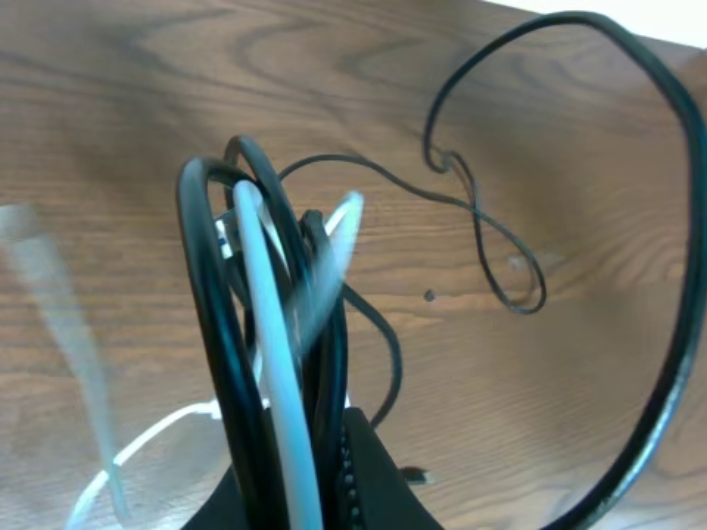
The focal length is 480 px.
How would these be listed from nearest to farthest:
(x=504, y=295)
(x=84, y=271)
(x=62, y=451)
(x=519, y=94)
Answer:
(x=62, y=451)
(x=84, y=271)
(x=504, y=295)
(x=519, y=94)

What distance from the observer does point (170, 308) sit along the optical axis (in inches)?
12.73

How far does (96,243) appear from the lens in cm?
30.8

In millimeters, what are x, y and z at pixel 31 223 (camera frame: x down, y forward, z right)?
(-27, 291, -208)

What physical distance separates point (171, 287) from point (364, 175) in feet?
0.64

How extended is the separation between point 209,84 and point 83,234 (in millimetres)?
156

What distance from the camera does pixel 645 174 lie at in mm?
654

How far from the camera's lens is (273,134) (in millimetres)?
391

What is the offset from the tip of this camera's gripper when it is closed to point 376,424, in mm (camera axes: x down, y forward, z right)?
(94, 290, 26)

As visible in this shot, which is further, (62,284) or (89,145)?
(89,145)

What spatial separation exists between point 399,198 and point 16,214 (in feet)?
0.99

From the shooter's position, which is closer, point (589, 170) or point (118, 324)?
point (118, 324)

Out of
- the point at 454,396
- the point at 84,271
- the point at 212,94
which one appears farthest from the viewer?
the point at 454,396

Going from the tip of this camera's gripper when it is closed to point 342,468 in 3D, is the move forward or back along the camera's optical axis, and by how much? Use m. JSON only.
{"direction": "back", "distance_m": 0.021}

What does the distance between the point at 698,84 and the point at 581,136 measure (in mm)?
335

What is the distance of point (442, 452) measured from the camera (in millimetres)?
411

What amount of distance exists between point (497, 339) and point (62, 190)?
1.270 feet

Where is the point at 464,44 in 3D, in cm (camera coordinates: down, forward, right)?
(-24.0, 53.2, 12.0)

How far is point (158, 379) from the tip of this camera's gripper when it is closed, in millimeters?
252

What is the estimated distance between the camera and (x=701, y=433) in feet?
1.95

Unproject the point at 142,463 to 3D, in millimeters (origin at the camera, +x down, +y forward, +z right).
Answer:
(127, 296, -136)

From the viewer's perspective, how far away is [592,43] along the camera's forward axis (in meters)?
0.66

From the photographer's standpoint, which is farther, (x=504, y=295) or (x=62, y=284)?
(x=504, y=295)

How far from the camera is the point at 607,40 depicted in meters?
0.68

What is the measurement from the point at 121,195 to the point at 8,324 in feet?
0.36

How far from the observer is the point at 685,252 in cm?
66.0

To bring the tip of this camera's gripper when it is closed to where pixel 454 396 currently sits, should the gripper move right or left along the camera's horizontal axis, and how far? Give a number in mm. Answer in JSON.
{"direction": "right", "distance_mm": 96}
